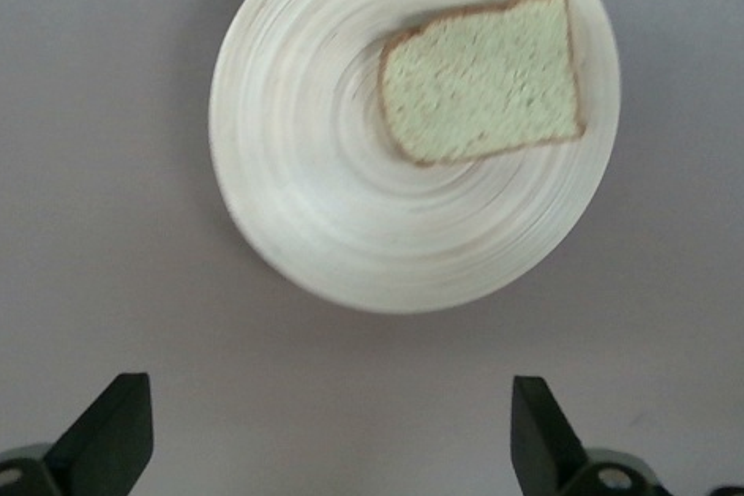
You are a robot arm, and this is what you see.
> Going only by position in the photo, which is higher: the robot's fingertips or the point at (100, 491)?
The robot's fingertips.
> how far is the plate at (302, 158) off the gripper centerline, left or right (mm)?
40 millimeters left.
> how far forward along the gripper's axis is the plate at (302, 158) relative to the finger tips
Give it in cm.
29.6 centimeters.
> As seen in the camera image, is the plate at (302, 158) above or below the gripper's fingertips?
Above.
